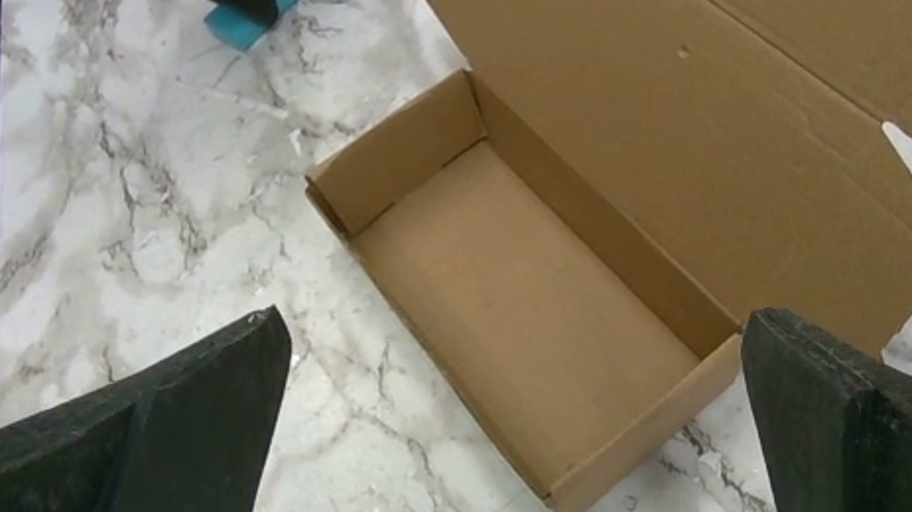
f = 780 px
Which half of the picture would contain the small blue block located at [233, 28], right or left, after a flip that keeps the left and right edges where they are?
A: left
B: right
A

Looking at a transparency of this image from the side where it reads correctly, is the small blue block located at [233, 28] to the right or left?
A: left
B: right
A

